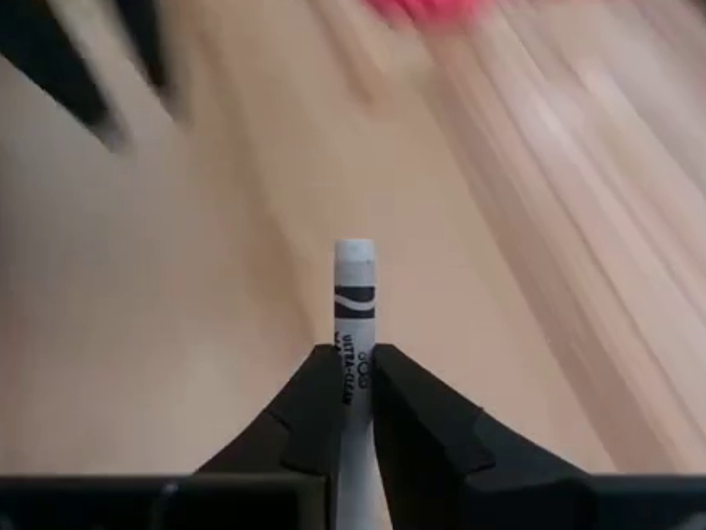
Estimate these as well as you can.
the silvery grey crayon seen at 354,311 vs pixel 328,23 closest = silvery grey crayon seen at 354,311
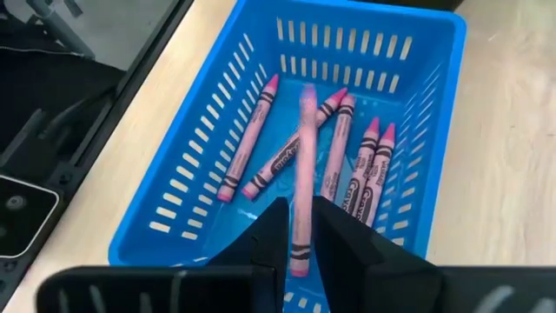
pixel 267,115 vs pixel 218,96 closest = pixel 218,96
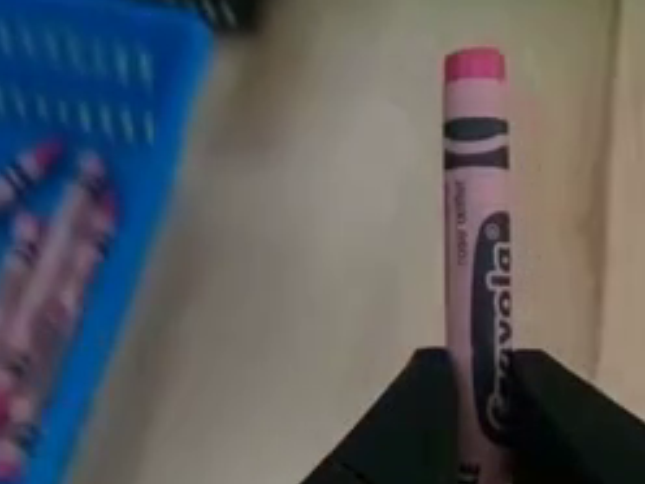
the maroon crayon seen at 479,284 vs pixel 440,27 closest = maroon crayon seen at 479,284
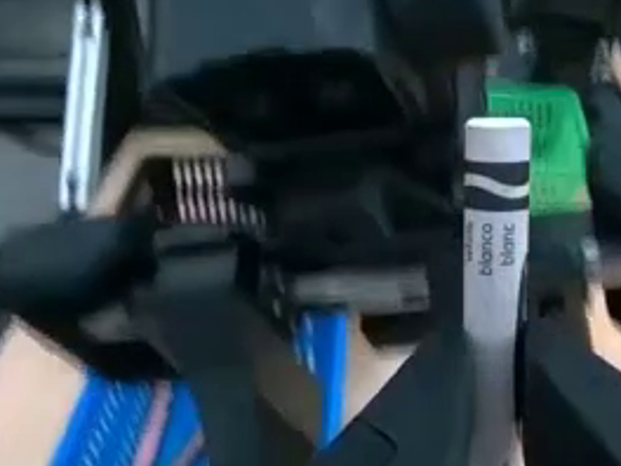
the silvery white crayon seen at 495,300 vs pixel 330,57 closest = silvery white crayon seen at 495,300
